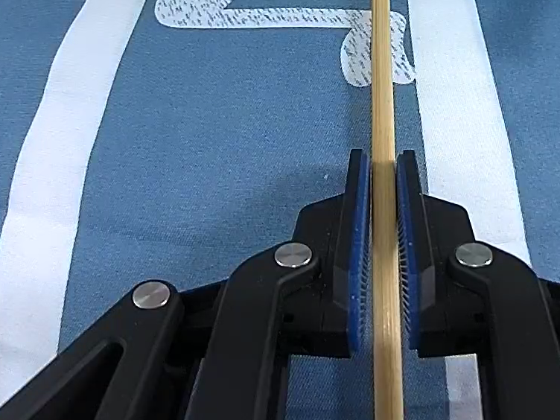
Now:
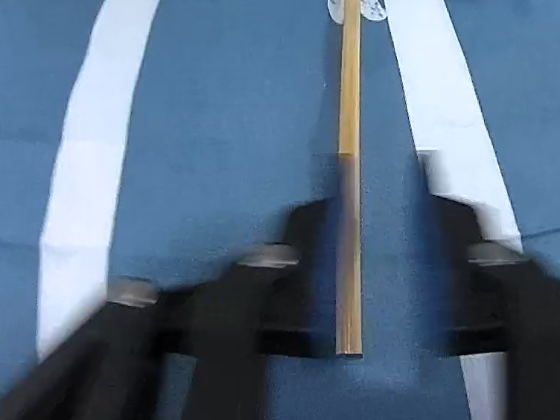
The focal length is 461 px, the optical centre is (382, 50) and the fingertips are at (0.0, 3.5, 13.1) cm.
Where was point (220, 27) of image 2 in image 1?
[204, 73]
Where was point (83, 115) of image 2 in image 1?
[34, 172]
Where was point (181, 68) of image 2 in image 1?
[150, 126]
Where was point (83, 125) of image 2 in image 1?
[33, 187]
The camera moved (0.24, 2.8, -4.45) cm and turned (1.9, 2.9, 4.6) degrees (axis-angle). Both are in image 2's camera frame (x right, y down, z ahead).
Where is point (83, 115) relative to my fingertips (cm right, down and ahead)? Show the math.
In image 1: (34, 172)
Lens distortion: too large to triangulate
Depth by eye ≈ 14.8 cm
Right of the camera ≈ -11.4 cm
Down from the camera ≈ 2.5 cm
Offset = (right, down, depth) - fingertips = (-11.4, 2.5, 14.8) - (0.0, 3.5, 13.1) = (-11.4, -1.0, 1.7) cm
Is that point where the fingertips would close? no
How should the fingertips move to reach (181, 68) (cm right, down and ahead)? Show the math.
In image 1: (150, 126)
Lens distortion: too large to triangulate
Depth by eye ≈ 16.9 cm
Right of the camera ≈ -7.9 cm
Down from the camera ≈ 0.7 cm
Offset = (right, down, depth) - fingertips = (-7.9, 0.7, 16.9) - (0.0, 3.5, 13.1) = (-7.9, -2.8, 3.8) cm
Is that point where the fingertips would close? no
